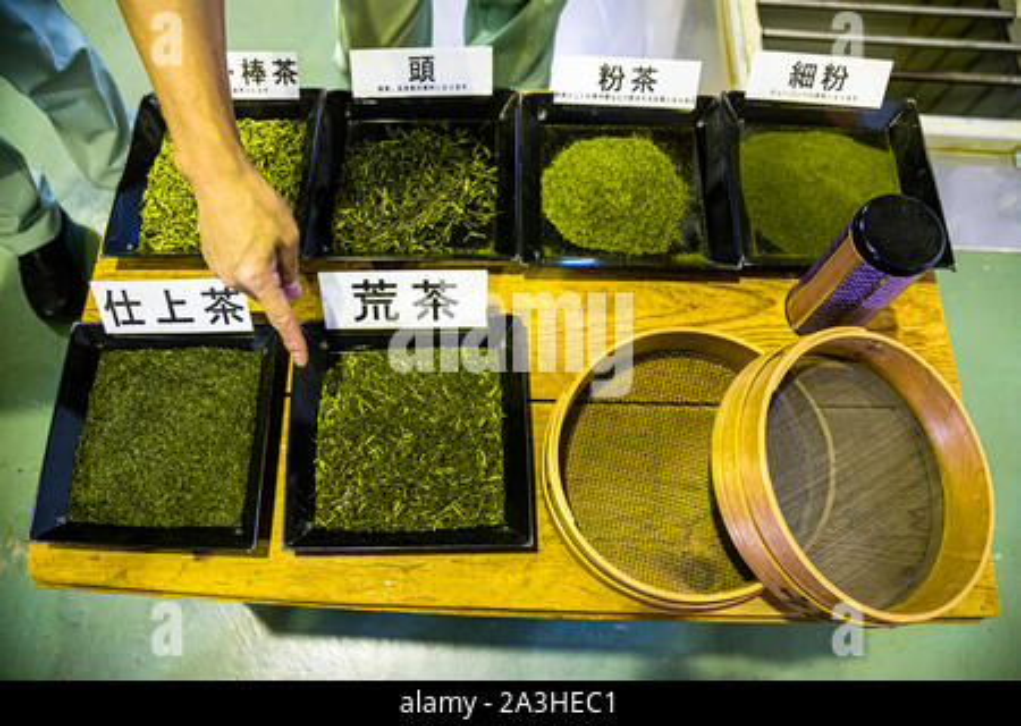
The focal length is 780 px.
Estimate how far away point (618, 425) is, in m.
0.739
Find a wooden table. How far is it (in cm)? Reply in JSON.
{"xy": [491, 572], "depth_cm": 73.0}
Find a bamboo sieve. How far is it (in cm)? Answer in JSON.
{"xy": [854, 479], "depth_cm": 67.0}
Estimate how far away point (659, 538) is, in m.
0.698
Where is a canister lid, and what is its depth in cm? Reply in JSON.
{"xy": [899, 234], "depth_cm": 66.0}
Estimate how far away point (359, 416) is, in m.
0.774
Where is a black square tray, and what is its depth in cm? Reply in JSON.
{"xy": [73, 427], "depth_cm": 75.5}
